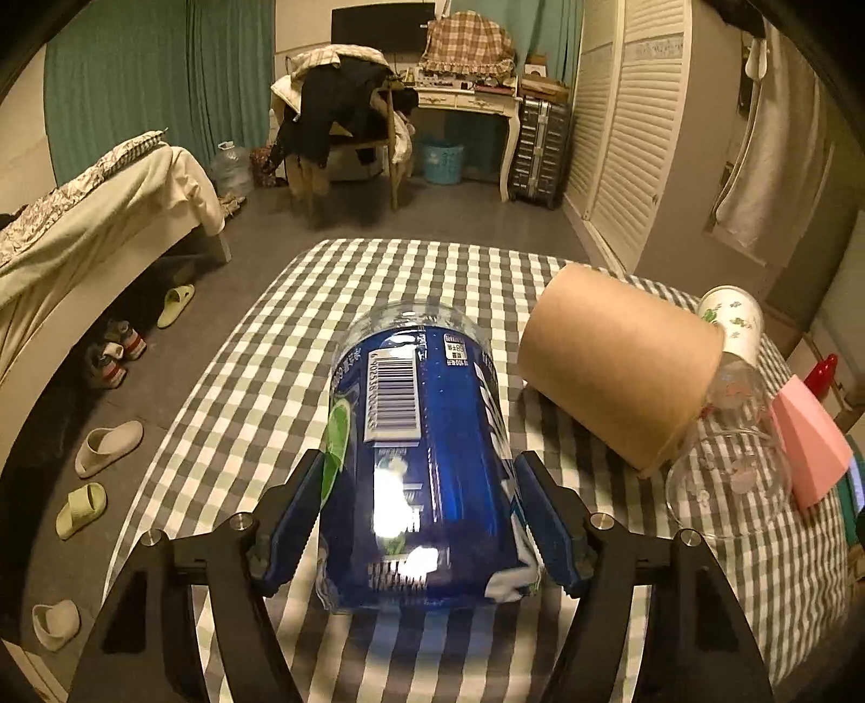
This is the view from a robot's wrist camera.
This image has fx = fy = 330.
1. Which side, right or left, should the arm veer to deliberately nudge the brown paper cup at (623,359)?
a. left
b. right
b
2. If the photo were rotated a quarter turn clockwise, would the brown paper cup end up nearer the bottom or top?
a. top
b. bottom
b
